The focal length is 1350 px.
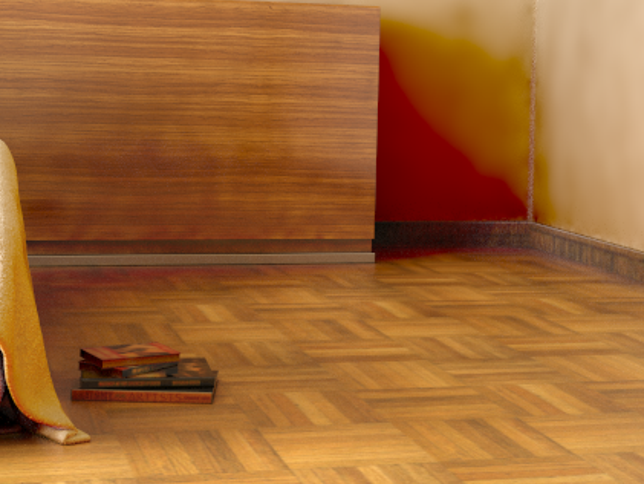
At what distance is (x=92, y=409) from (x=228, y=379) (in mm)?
378

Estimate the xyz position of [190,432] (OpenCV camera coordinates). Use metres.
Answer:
(-0.24, 0.34, 2.54)

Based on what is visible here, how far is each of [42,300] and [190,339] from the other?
66 centimetres

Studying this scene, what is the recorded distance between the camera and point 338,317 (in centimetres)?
372

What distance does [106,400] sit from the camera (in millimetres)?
2749

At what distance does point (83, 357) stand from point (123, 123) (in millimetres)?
1761

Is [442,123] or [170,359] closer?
[170,359]

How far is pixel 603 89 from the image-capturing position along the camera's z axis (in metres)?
4.77

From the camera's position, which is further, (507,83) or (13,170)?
(507,83)

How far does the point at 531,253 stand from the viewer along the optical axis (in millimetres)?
5170

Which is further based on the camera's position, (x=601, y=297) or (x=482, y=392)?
(x=601, y=297)

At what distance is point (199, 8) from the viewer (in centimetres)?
450

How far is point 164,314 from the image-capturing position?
369 cm

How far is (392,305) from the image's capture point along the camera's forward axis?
3.94m

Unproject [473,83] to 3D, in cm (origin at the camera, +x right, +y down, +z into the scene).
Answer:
(59, -62, 526)

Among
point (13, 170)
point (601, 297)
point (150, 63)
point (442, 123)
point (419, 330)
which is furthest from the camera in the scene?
point (442, 123)

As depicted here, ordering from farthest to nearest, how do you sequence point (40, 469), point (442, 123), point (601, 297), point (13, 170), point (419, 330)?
1. point (442, 123)
2. point (601, 297)
3. point (419, 330)
4. point (13, 170)
5. point (40, 469)

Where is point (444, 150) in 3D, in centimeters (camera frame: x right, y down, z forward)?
(48, -35, 526)

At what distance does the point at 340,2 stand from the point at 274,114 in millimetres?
699

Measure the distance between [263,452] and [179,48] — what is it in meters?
2.33

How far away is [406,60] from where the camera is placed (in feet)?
17.0

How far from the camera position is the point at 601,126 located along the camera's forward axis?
479 cm

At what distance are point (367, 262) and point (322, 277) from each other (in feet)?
1.33
